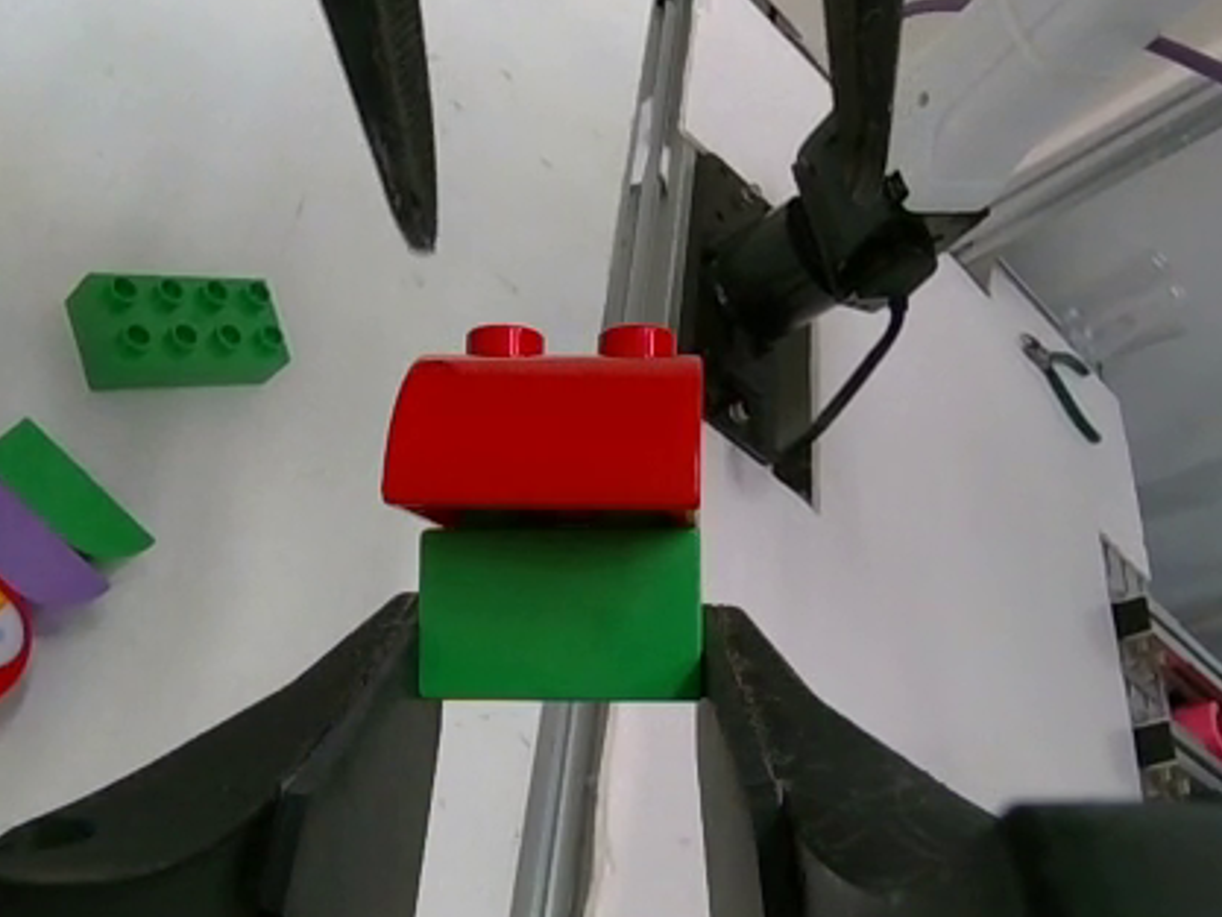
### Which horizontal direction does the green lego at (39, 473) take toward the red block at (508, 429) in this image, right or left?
right

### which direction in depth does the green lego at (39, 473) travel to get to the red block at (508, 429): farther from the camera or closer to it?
closer

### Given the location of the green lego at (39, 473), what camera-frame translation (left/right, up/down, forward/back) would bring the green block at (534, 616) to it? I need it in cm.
left: 14.3 cm, then up: 2.0 cm, then forward: 17.7 cm

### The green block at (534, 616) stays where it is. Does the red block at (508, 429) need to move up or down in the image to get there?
down

